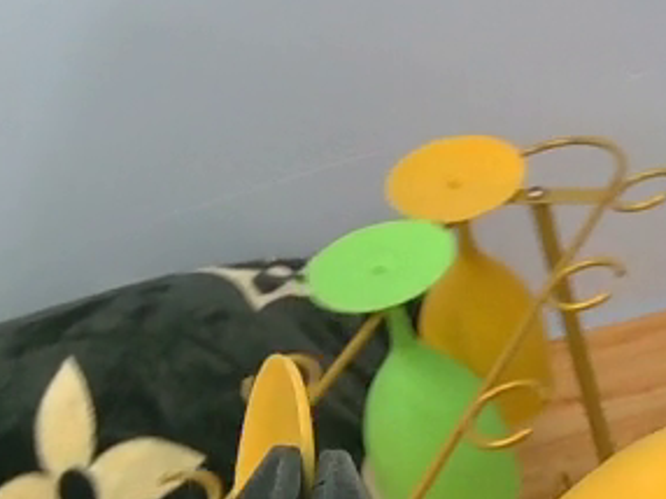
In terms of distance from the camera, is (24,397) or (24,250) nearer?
(24,397)

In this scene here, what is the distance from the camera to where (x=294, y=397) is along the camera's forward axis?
0.16m

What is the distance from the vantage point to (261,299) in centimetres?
70.1

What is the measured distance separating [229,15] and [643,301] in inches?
18.37

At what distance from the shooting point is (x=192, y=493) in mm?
564

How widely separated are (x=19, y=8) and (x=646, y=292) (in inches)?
23.65

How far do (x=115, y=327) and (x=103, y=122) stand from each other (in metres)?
0.19

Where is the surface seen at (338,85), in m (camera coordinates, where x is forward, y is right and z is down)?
(0.753, 0.005, -0.131)

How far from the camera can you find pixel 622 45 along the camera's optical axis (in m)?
0.74

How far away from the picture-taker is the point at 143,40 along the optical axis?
731 millimetres

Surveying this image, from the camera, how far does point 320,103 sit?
0.76m

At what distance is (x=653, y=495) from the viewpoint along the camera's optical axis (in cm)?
17.5

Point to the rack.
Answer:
[543,299]

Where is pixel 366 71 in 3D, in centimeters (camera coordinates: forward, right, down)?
(74.8, 2.7, -14.1)

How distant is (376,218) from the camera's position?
0.82 metres

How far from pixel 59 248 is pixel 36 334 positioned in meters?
0.16

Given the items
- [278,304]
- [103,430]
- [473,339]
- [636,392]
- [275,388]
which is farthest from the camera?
[636,392]

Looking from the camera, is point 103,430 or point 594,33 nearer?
point 103,430
